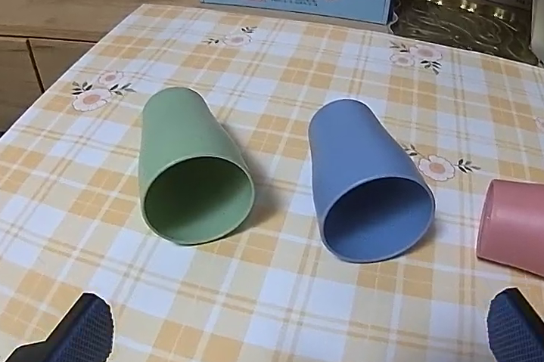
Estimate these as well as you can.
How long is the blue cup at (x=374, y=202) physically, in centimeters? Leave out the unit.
11.3

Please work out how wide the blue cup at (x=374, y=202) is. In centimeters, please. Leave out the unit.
6.2

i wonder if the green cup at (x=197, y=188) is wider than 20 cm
No.

